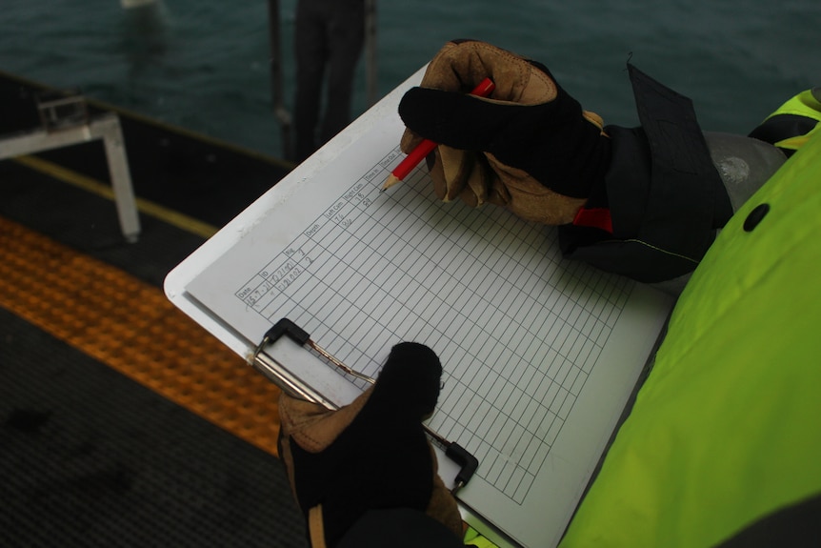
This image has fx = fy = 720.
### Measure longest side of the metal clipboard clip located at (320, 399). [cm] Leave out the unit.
12.4

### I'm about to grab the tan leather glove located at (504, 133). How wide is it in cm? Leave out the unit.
11.0

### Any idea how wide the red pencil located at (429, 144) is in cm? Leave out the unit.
0.8

